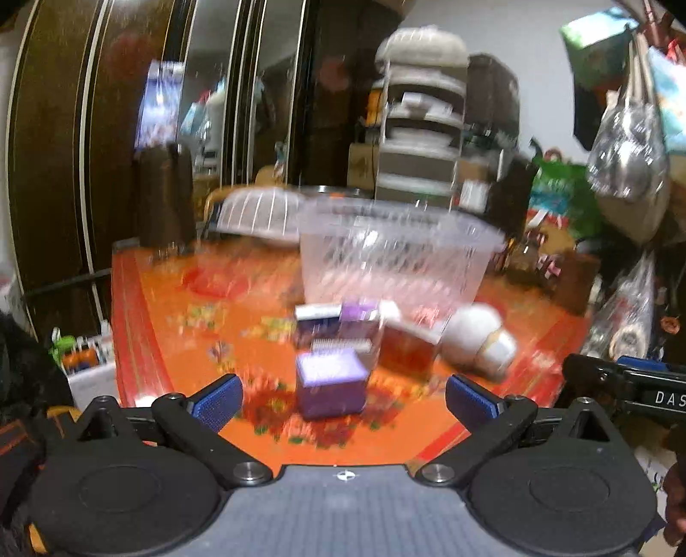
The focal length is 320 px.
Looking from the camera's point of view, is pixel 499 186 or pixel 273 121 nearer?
pixel 499 186

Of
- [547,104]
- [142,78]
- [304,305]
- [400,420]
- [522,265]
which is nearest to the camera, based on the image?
[400,420]

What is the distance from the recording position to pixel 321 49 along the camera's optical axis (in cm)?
116.6

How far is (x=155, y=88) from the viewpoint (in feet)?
2.634

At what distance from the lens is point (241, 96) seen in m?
1.087

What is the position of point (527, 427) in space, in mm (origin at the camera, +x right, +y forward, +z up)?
(56, 80, -38)

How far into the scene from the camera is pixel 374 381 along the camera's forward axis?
31.3 cm

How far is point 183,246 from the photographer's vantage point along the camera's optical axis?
0.627 meters

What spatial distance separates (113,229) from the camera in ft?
3.069

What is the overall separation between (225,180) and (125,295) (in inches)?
37.30

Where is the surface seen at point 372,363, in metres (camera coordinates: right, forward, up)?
(0.029, 0.307, -0.058)

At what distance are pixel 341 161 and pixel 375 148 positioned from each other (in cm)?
22.0

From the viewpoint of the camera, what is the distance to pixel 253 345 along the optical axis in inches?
13.81

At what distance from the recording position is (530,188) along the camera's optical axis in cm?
70.4

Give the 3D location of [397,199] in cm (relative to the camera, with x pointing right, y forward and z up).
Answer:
(14.9, 83.0, 28.3)

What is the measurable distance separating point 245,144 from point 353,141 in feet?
2.031

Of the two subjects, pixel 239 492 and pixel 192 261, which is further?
pixel 192 261

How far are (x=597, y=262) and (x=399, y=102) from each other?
24.49 inches

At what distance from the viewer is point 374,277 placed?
1.331 feet

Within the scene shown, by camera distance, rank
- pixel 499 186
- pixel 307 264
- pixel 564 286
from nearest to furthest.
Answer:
1. pixel 307 264
2. pixel 564 286
3. pixel 499 186

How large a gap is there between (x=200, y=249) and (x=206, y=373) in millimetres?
460

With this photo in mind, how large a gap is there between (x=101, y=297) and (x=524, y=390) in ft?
4.340
